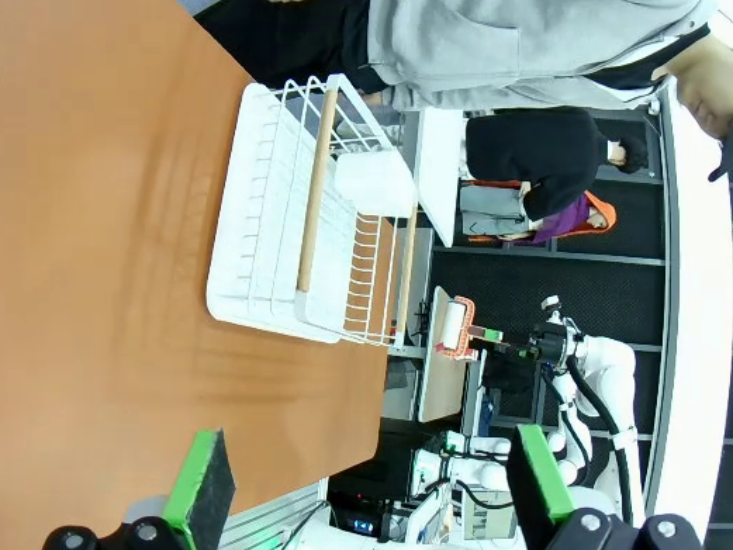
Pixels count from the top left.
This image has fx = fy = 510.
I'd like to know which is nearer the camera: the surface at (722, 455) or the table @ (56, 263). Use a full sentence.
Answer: Of the surface at (722, 455) and the table @ (56, 263), the shallower in depth is the table @ (56, 263).
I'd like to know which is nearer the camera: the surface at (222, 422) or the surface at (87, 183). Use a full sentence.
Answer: Of the surface at (222, 422) and the surface at (87, 183), the shallower in depth is the surface at (87, 183).
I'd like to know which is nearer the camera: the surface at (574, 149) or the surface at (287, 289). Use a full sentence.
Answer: Of the surface at (574, 149) and the surface at (287, 289), the shallower in depth is the surface at (287, 289).
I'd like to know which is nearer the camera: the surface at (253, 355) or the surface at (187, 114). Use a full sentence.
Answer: Of the surface at (253, 355) and the surface at (187, 114), the shallower in depth is the surface at (187, 114).
